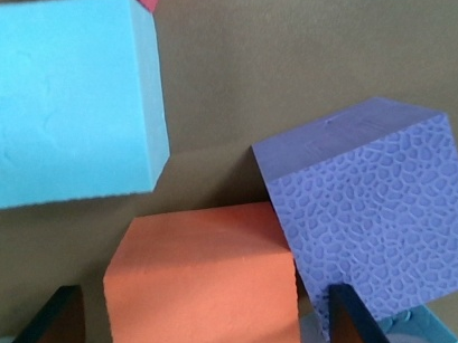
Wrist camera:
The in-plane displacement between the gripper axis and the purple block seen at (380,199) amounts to 0.057 m right and 0.042 m up.
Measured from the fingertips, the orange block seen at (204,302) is 0.023 m away.
